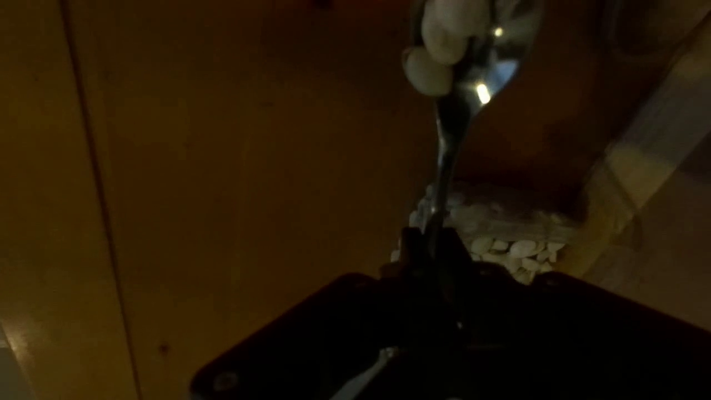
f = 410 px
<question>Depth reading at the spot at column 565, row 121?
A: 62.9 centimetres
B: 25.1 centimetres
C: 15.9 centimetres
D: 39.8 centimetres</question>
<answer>B</answer>
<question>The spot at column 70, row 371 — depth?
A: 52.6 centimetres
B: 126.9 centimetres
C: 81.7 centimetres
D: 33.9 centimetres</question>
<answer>D</answer>
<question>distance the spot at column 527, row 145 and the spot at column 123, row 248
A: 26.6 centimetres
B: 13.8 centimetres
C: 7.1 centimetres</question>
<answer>A</answer>
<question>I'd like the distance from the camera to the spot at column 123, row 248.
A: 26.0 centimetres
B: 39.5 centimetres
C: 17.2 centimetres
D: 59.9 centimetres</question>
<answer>A</answer>
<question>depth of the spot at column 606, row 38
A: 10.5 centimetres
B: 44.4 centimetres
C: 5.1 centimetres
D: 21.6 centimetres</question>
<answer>D</answer>
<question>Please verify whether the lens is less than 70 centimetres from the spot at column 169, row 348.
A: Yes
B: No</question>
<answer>A</answer>
